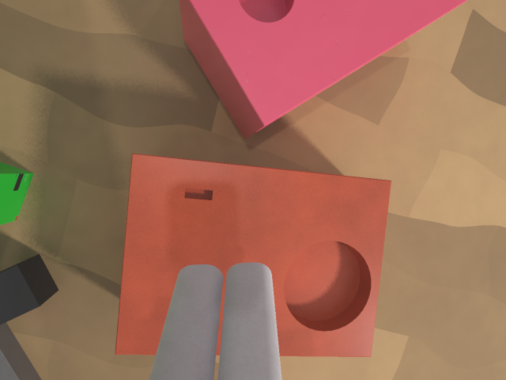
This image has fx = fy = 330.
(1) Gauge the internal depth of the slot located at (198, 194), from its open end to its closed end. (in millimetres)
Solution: 4
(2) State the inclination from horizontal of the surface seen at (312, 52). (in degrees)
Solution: 0
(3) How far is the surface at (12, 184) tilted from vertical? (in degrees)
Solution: 0
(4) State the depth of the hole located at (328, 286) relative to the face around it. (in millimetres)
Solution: 14
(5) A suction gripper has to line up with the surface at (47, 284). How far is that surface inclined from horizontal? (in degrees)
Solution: 90
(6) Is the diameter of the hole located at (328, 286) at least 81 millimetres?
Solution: No
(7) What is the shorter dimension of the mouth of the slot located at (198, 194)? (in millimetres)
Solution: 5
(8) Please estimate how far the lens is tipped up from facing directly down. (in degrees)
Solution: 10
